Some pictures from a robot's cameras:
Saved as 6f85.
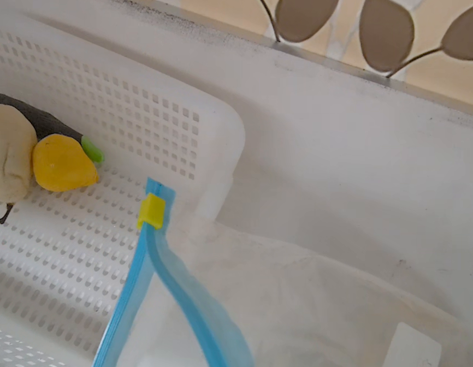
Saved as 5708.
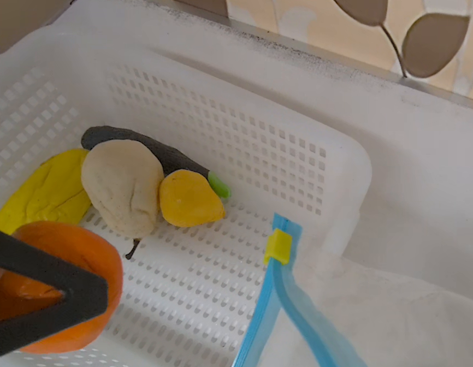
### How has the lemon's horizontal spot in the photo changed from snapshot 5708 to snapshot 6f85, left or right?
Left.

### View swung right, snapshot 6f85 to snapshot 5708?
No.

